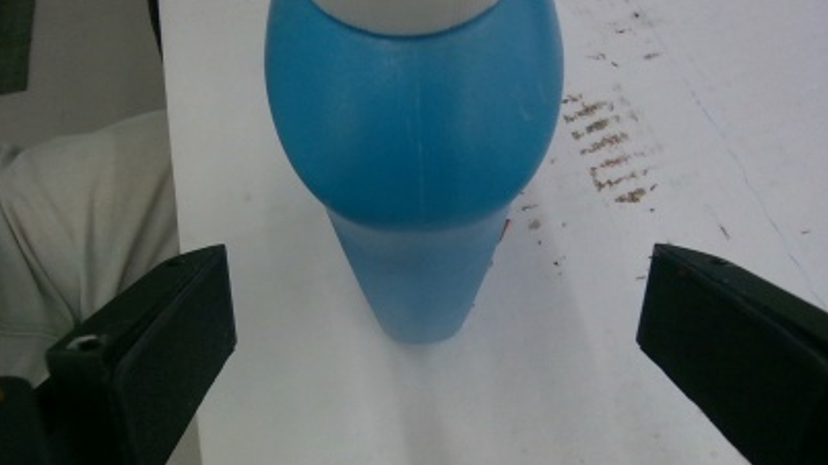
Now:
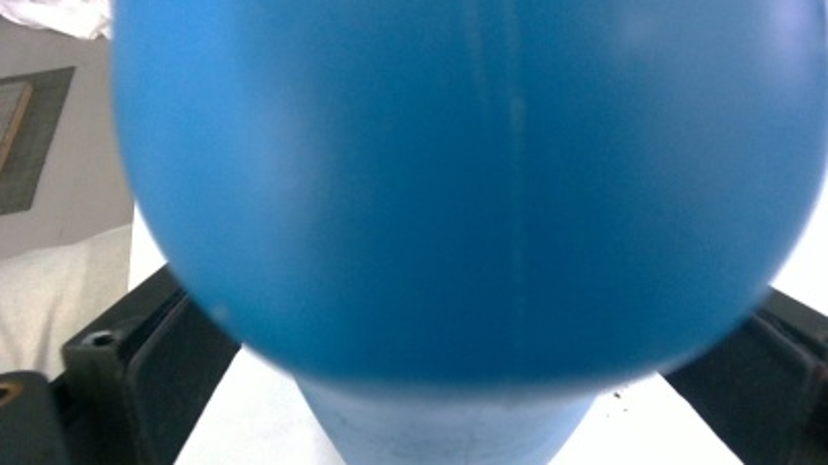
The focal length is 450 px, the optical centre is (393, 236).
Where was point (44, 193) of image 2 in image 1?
[38, 72]
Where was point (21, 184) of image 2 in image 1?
[13, 63]
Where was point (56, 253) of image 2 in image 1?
[84, 140]
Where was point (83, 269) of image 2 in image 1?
[112, 156]
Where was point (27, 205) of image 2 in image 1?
[23, 85]
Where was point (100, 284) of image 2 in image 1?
[129, 169]
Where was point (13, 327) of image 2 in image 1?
[61, 206]
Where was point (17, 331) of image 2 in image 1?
[65, 210]
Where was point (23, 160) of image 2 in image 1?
[9, 35]
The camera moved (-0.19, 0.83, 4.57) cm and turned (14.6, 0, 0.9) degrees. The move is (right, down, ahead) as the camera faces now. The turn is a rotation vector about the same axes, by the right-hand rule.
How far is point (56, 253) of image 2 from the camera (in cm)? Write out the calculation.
In image 1: (84, 140)
Lens distortion: small
Corrected for the turn = (84, 140) rotated by (-14.6, 0, -0.9) degrees = (90, 261)
Shift in x = 90 - 56 = 34 px
Pixels from centre = 90 - 393 = -303 px
Depth = (focal length * move right - pixels from centre * move ahead) / shift = (450 * (-0.19) - (-303) * 4.57) / 34 = (-85.5 - (-1384.71)) / 34 = 1299.21 / 34 = 38.2 cm
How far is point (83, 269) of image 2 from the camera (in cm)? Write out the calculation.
In image 1: (112, 156)
Lens distortion: small
Corrected for the turn = (112, 156) rotated by (-14.6, 0, -0.9) degrees = (115, 276)
Shift in x = 115 - 83 = 32 px
Pixels from centre = 115 - 393 = -278 px
Depth = (focal length * move right - pixels from centre * move ahead) / shift = (450 * (-0.19) - (-278) * 4.57) / 32 = (-85.5 - (-1270.46)) / 32 = 1184.96 / 32 = 37.0 cm
